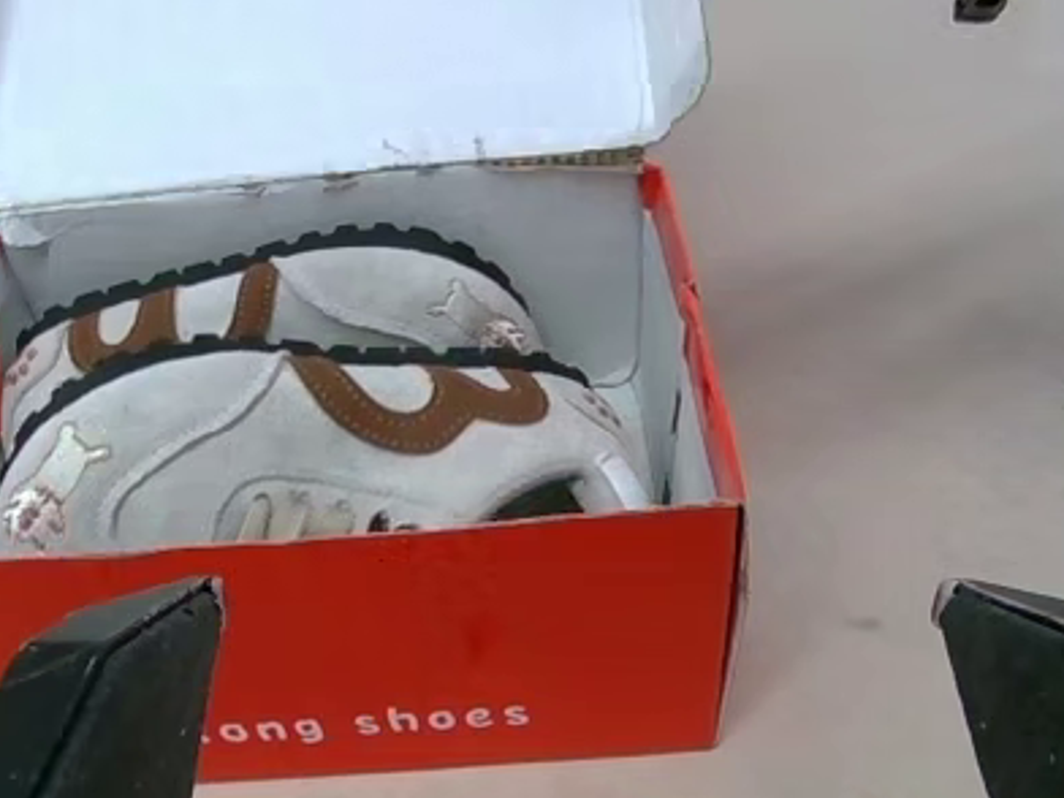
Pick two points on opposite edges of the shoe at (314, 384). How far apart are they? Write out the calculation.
Physical size: about 15.3 cm
Edges: (3, 409), (566, 364)
Size in the image = sqrt((566 - 3)^2 + (409 - 364)^2) = 565 px
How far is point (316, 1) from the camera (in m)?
0.319
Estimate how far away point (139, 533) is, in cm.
24.2
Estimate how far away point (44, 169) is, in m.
0.311
